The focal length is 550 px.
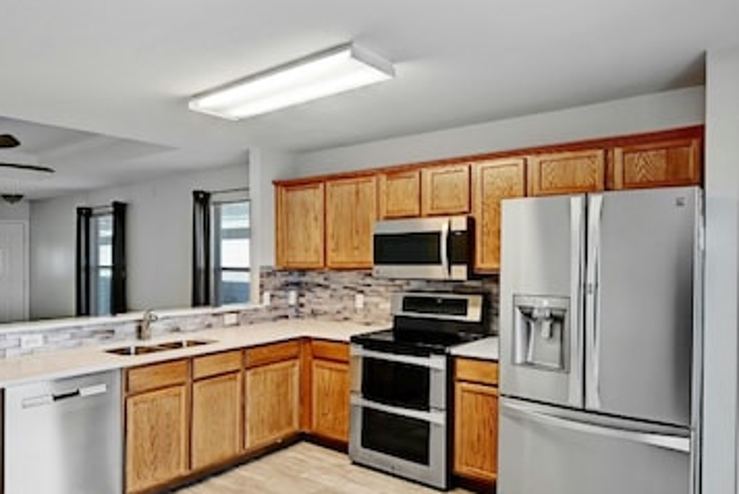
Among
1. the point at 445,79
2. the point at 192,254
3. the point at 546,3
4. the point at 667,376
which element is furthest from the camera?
the point at 192,254

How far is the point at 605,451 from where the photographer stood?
2.74 meters

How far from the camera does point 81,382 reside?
2.75 m

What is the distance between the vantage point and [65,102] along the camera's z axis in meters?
3.29

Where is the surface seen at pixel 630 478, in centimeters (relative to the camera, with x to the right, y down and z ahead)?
(121, 109, 268)

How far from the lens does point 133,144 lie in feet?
16.1

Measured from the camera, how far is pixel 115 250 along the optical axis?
6623 mm

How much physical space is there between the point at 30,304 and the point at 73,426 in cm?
647

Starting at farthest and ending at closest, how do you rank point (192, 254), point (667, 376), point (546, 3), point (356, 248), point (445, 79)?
point (192, 254), point (356, 248), point (445, 79), point (667, 376), point (546, 3)

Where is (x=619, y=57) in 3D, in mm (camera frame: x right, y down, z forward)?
(1198, -918, 2817)

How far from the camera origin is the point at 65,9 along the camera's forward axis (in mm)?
2079

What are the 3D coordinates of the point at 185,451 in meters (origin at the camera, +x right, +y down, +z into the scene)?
(-1.15, 1.27, 3.30)

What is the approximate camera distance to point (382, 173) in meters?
4.33

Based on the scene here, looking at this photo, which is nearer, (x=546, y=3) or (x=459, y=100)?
(x=546, y=3)

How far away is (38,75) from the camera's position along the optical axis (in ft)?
9.18

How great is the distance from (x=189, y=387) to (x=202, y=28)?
2136 mm

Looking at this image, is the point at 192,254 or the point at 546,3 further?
the point at 192,254

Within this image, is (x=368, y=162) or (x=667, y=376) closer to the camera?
(x=667, y=376)

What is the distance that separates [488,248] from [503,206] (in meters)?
0.76

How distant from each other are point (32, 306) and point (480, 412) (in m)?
7.46

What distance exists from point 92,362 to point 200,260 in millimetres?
2922

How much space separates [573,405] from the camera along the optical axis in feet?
9.26

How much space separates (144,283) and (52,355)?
349cm
